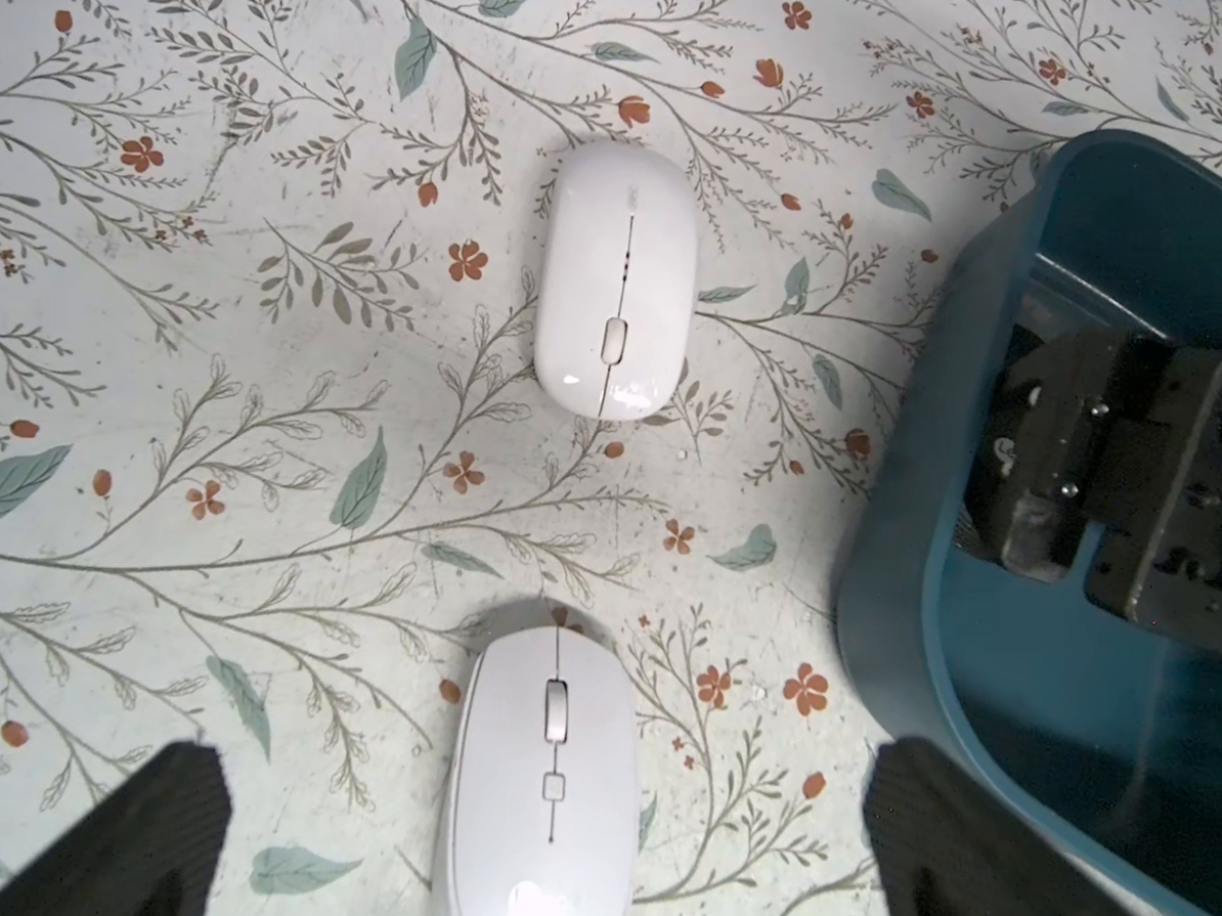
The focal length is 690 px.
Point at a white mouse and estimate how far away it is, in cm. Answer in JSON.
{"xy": [541, 813], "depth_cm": 20.5}
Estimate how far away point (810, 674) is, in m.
0.253
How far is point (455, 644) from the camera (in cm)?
23.5
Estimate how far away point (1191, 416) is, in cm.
16.6
